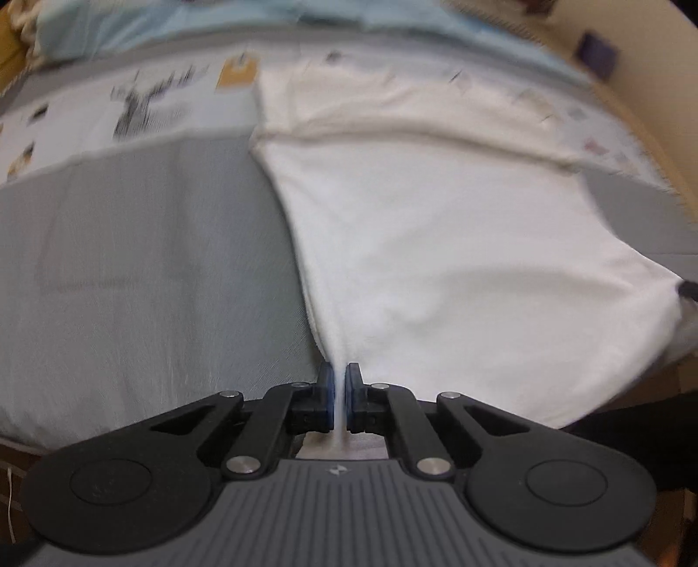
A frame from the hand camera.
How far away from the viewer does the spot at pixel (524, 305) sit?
About 270 mm
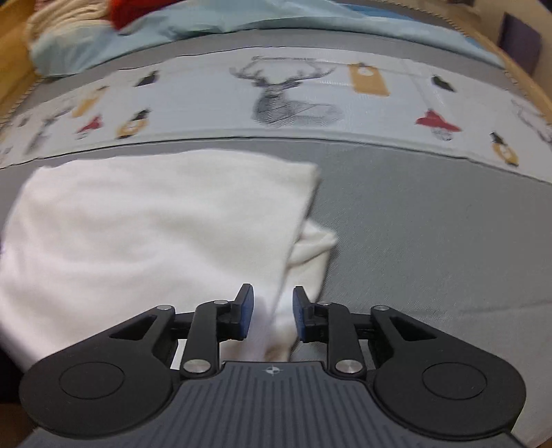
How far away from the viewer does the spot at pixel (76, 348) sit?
About 52 mm
